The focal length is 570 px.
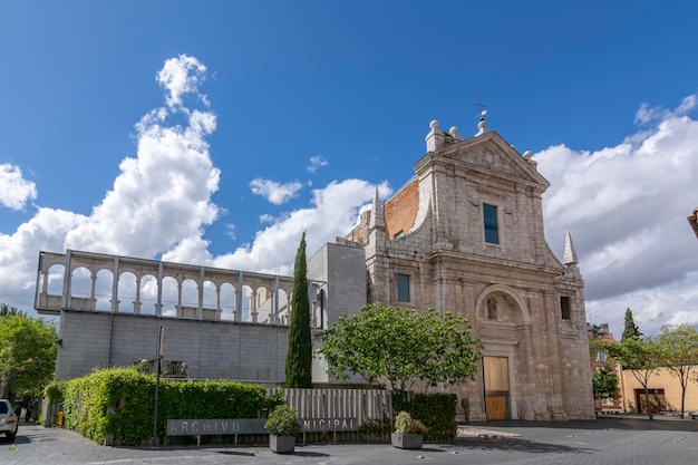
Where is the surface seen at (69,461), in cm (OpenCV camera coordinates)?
(-685, 561, 1391)

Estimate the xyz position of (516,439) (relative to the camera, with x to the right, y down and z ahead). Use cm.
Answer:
(681, 842, 2302)

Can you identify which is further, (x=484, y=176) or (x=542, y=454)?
(x=484, y=176)

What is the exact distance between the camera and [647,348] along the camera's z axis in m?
46.1

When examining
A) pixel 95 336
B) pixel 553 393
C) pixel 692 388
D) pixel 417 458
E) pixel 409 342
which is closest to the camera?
pixel 417 458

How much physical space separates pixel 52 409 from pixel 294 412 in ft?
45.1

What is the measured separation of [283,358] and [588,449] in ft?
49.9

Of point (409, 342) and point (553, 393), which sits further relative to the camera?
point (553, 393)

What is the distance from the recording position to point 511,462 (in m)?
16.0

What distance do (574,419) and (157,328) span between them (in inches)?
1044

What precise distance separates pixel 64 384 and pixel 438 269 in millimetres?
20390

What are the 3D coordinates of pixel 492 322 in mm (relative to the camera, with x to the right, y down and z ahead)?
(8940, 5635, 35375)

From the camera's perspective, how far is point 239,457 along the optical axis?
1552cm

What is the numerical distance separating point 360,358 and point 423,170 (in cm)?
1787

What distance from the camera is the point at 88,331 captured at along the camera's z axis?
25.5 meters

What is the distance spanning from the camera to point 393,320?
2216 cm

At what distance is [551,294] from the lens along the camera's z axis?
37.4m

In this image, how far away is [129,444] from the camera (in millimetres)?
16781

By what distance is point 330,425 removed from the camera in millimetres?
20016

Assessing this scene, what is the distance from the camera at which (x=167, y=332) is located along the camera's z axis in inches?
1071

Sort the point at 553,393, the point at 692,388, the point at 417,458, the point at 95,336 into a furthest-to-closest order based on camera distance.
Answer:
the point at 692,388 > the point at 553,393 > the point at 95,336 > the point at 417,458

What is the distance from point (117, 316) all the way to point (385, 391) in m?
13.2

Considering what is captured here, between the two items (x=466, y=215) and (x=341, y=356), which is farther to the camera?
(x=466, y=215)
